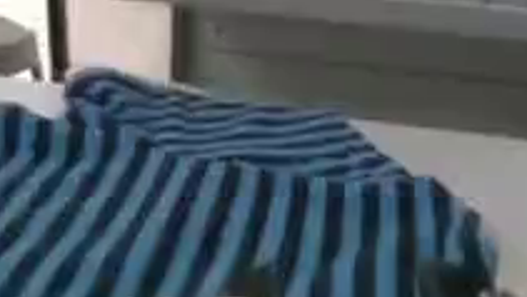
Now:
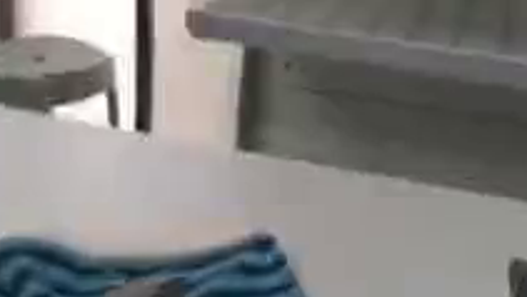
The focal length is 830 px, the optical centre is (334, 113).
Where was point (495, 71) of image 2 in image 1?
[434, 17]
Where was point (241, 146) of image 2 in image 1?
hidden
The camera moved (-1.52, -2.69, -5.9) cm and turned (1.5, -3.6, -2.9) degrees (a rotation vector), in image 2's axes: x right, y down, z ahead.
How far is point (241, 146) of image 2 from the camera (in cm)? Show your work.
Match in image 1: hidden, so can't triangulate
Depth ≈ 154.8 cm
